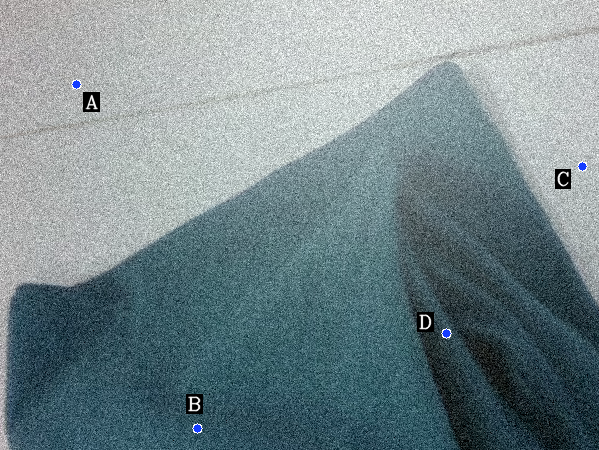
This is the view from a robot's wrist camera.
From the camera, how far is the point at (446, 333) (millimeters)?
The depth is 284 millimetres.
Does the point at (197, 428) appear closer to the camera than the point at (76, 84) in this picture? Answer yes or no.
yes
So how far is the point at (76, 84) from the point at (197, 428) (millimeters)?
Approximately 282 millimetres.
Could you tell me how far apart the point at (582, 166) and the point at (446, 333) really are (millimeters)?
They're about 92 millimetres apart.
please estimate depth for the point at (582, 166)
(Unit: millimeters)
Depth: 302 millimetres.
